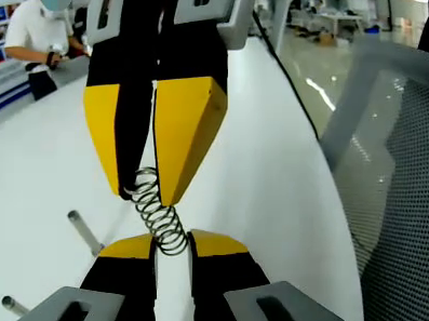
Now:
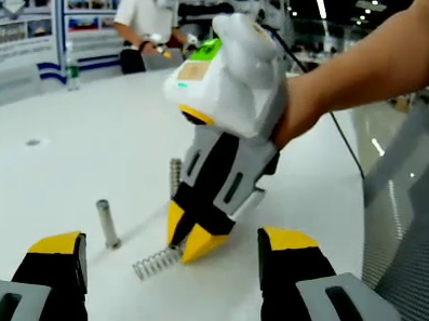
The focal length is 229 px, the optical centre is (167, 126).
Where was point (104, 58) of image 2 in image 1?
[17, 89]
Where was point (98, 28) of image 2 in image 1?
[4, 59]
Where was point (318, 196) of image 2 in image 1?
[272, 186]
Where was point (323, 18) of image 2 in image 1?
out of view
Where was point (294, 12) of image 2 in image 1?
out of view
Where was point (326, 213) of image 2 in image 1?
[289, 207]
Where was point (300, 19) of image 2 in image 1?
out of view
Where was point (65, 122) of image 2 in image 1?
out of view
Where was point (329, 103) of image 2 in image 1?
moved
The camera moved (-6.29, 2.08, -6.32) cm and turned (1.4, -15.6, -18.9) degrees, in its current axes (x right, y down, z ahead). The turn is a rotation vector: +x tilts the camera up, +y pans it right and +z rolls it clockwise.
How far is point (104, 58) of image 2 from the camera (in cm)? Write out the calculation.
Same point in image 1: (17, 89)
Lens distortion: too large to triangulate
Estimated depth ≈ 244.8 cm
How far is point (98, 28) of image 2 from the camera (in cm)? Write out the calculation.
Same point in image 1: (4, 59)
Lens distortion: too large to triangulate
Estimated depth ≈ 229.0 cm
